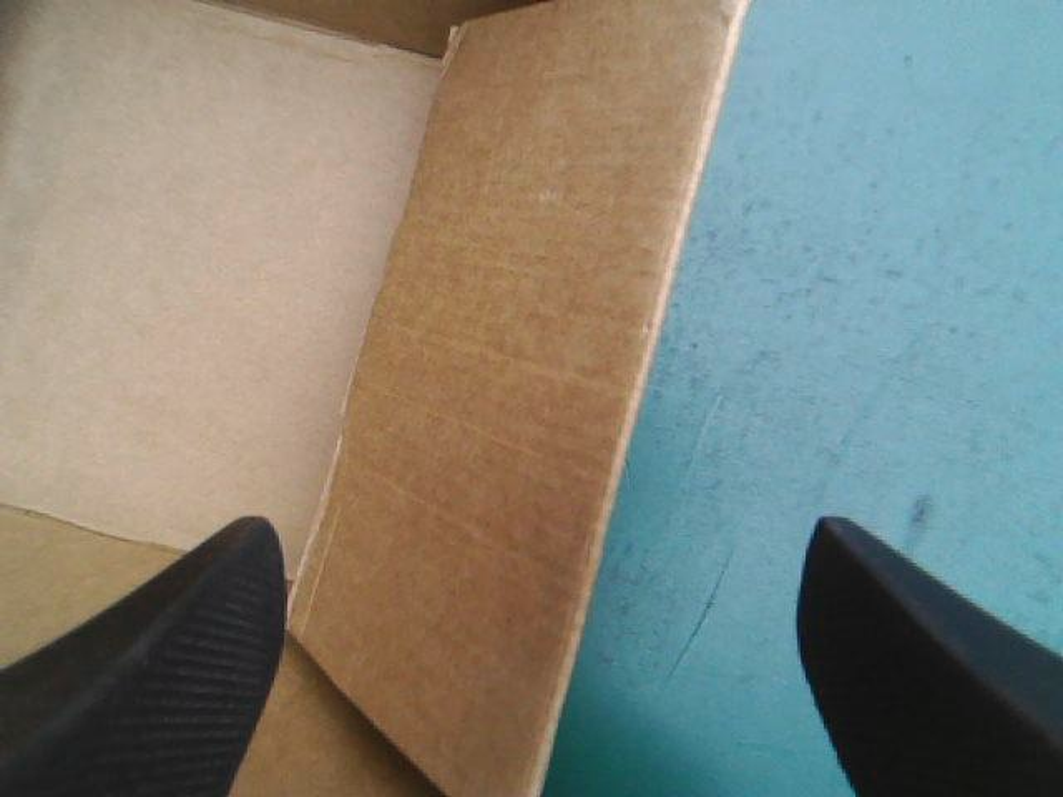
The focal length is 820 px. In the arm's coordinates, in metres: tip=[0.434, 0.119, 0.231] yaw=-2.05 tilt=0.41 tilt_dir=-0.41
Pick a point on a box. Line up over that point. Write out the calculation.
Box: at (253, 206)
Going straight down, the gripper lands at: (546, 479)
Error right in the image ≈ -0.098 m
Error up in the image ≈ 0.087 m
Image right, in the arm's axes = (cos(yaw), sin(yaw)) = (cos(-2.05), sin(-2.05)) = (-0.461, -0.887)
Image up, in the arm's axes = (-sin(yaw), cos(yaw)) = (0.887, -0.461)
Move = error right × image right + error up × image up = -0.098 × (-0.461, -0.887) + 0.087 × (0.887, -0.461) = (0.122, 0.047) m
Target = tip + move = (0.434, 0.119) + (0.122, 0.047) = (0.556, 0.166) m
Length of the move = √(0.122² + 0.047²) = 0.131 m
Lined up before the move (within 0.02 m)? 0.131 ≥ 0.02, so no
